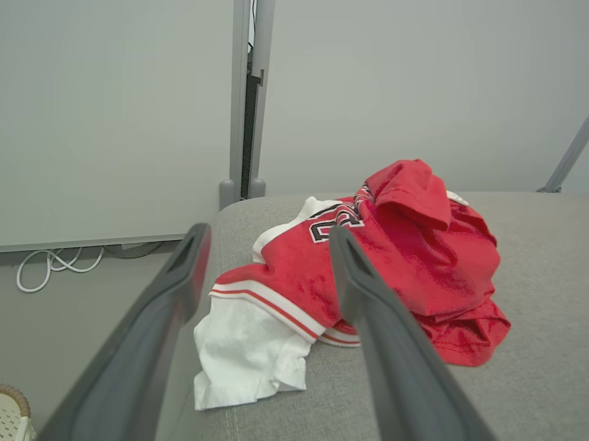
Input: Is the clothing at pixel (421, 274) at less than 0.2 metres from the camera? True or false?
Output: False.
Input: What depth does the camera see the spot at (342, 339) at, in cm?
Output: 25.3 centimetres or so.
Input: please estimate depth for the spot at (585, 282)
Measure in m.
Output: Its depth is about 0.354 metres.
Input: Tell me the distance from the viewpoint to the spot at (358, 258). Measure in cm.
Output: The spot at (358, 258) sits about 9.3 centimetres away.
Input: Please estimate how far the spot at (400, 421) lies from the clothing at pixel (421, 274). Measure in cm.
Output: About 21.6 centimetres.
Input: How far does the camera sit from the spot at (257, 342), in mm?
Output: Roughly 235 millimetres from the viewpoint.
